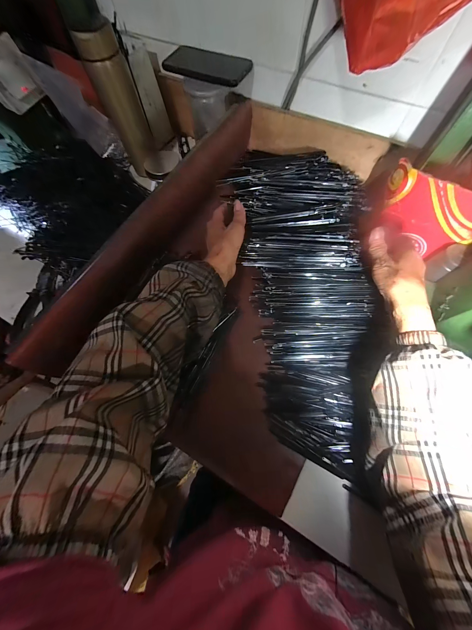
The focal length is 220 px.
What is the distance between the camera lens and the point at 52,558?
12.0 cm

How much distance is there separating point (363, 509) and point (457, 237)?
0.43 metres

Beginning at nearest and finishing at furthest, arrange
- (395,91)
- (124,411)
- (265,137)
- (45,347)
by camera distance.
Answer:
(124,411), (45,347), (395,91), (265,137)

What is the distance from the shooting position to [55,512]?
132mm

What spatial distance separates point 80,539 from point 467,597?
0.838 ft

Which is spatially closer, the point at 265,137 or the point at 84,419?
the point at 84,419

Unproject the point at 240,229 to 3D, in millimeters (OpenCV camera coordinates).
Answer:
(7, -133, 349)

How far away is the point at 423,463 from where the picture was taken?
0.743 ft

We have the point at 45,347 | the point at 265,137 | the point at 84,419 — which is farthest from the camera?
the point at 265,137

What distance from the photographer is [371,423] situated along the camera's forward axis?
274 mm

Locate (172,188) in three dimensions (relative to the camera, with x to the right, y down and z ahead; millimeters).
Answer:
(-105, -210, 371)

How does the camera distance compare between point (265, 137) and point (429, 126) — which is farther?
point (265, 137)

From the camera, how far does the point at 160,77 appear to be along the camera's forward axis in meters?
0.50

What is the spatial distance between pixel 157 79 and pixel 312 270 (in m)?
0.56

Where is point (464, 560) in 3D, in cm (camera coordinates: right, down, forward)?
(17.1, 18.4, 16.7)

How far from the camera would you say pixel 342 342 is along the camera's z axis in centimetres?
36.4

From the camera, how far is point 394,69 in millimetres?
330

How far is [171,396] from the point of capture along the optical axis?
0.965ft

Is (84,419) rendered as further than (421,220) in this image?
No

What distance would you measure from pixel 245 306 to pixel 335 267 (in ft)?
0.54

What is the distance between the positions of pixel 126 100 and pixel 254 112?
0.25 meters

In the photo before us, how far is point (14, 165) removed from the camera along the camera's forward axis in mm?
528

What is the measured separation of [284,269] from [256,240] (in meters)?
0.07
